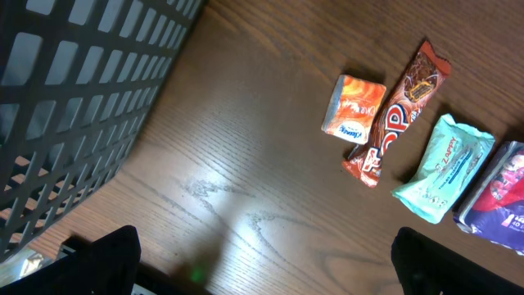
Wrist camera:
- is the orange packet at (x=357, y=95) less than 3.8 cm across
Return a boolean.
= False
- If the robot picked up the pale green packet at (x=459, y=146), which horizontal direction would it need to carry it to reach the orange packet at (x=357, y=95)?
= left
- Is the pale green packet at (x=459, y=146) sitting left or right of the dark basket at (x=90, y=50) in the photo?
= right
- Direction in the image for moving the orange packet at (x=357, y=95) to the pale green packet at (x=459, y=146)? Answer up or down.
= down
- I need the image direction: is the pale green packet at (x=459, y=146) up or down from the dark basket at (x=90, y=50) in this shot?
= down
